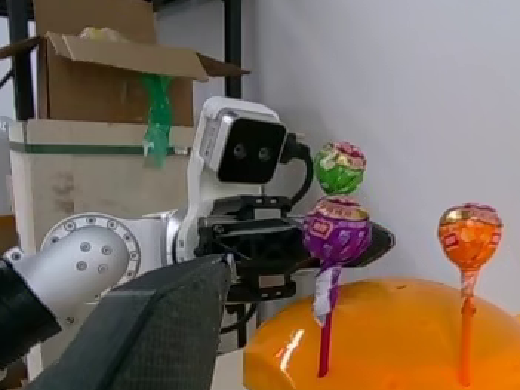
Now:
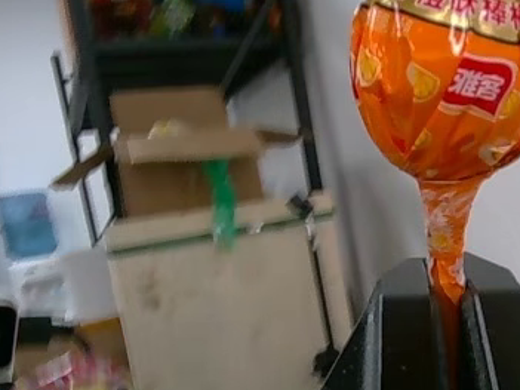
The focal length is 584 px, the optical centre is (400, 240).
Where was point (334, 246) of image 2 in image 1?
hidden
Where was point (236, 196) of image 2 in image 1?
[172, 116]
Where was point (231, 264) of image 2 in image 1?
[154, 181]
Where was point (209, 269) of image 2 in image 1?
[131, 181]
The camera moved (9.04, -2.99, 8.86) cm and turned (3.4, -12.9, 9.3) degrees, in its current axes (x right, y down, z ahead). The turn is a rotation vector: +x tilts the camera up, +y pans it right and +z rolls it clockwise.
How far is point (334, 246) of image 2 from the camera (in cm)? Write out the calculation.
In image 1: hidden, so can't triangulate
Depth by eye: about 105.9 cm
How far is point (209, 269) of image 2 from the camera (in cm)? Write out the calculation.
In image 1: (131, 181)
Lens distortion: small
Corrected for the turn = (131, 181) rotated by (-3.4, 12.9, -9.3) degrees = (275, 250)
Shift in x = 275 - 209 = 66 px
Pixels from centre = 275 - 400 = -125 px
Depth = (focal length * move right - pixels from centre * move ahead) / shift = (584 * 9.04 - (-125) * 8.86) / 66 = (5279.36 - (-1107.5)) / 66 = 6386.86 / 66 = 96.8 cm
